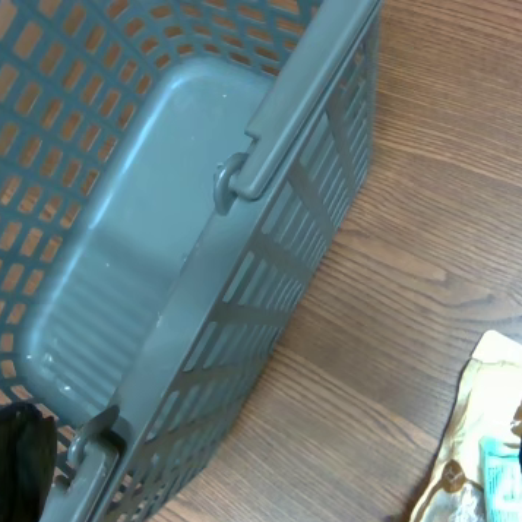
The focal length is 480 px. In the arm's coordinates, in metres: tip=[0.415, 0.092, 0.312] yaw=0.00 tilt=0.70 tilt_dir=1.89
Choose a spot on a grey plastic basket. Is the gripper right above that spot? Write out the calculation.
Grey plastic basket: at (89, 158)
Where the gripper would land: (370, 378)
Gap right in the picture ≈ -0.245 m
Gap up in the picture ≈ 0.197 m
Picture right, in the arm's axes = (cos(yaw), sin(yaw)) = (cos(0.00), sin(0.00)) = (1.000, 0.000)
Picture up, in the arm's axes = (-sin(yaw), cos(yaw)) = (0.000, 1.000)
Move = gap right × picture right + gap up × picture up = -0.245 × (1.000, 0.000) + 0.197 × (0.000, 1.000) = (-0.245, 0.197) m
Goal = tip + move = (0.415, 0.092) + (-0.245, 0.197) = (0.170, 0.289) m
Distance to move = √((-0.245)² + 0.197²) = 0.314 m
Lined up (within 0.02 m)? 0.314 ≥ 0.02, so no
